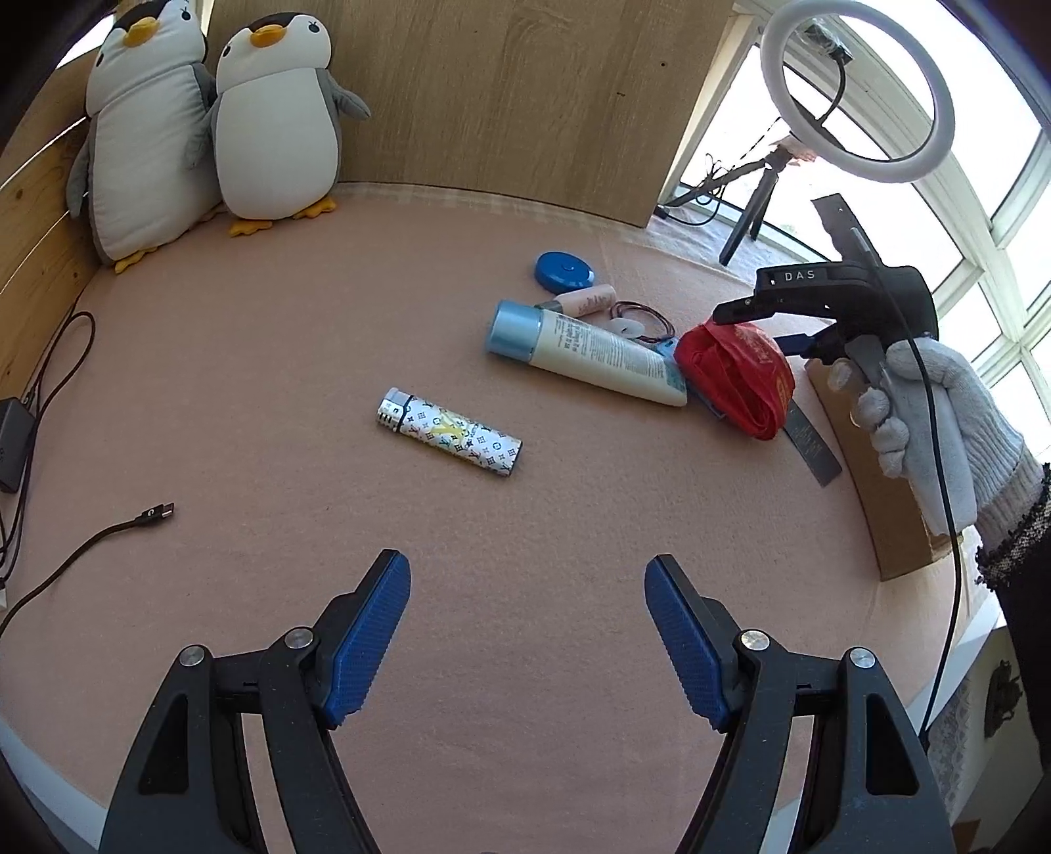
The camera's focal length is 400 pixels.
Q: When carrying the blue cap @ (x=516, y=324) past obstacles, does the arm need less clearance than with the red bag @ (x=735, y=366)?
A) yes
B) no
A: A)
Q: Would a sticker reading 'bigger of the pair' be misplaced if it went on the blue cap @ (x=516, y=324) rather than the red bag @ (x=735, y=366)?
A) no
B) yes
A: B)
